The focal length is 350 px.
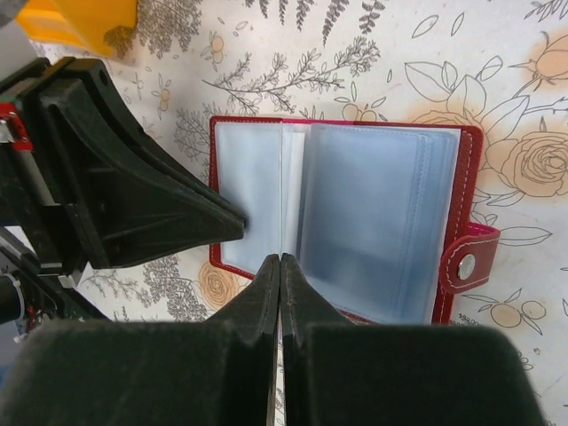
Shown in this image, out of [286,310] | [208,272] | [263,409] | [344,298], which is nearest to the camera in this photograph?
[263,409]

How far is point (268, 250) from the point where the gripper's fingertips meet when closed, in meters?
0.07

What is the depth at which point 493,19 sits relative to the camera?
140mm

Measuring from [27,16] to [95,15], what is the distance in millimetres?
77

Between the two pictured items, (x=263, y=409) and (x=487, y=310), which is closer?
(x=263, y=409)

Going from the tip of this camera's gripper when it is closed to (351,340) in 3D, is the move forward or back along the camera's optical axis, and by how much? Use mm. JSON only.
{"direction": "back", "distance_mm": 117}

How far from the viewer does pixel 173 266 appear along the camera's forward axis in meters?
0.28

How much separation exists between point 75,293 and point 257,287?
0.40 metres

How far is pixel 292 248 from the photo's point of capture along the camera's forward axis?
0.20m

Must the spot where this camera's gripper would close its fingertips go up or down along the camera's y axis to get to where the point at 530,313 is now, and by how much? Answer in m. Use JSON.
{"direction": "down", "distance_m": 0.022}

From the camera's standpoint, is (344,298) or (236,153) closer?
(344,298)

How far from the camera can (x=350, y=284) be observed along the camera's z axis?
186mm

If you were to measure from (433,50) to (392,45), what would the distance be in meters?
0.02

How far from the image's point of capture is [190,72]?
0.788 feet

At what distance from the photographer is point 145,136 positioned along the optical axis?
0.19 meters

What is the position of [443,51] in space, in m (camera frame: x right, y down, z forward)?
(0.070, -0.073, 0.151)

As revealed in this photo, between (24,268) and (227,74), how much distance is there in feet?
1.42

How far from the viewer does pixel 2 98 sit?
0.428 feet

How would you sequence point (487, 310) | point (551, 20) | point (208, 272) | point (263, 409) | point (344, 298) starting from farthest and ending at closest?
point (208, 272), point (344, 298), point (487, 310), point (551, 20), point (263, 409)

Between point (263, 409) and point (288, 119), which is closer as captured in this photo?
point (263, 409)

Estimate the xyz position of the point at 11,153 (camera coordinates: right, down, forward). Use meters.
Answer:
(-0.109, -0.025, 0.138)

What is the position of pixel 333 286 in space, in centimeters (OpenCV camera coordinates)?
(2.7, 3.8, 19.2)

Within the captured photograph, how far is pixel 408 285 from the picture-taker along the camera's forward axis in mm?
167

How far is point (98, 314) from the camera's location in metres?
0.38

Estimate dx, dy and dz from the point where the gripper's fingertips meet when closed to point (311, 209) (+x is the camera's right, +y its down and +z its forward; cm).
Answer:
(1.7, -2.3, 4.4)

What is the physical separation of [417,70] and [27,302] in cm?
53.6

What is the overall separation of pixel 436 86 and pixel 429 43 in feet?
0.06
